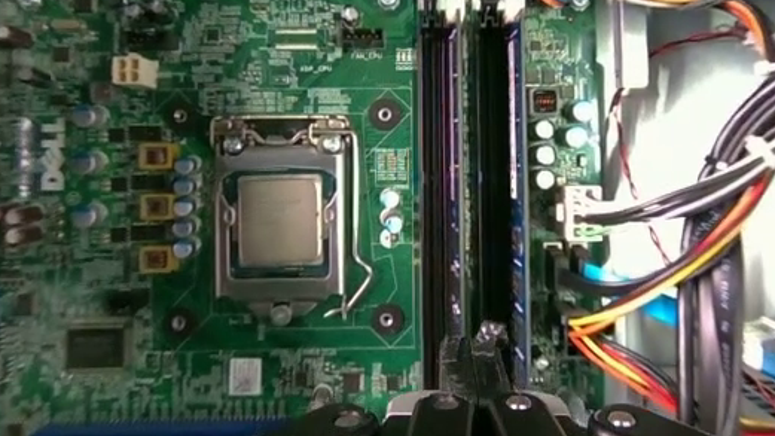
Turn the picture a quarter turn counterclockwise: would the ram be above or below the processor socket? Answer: above
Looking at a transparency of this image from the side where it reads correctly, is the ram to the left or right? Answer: right
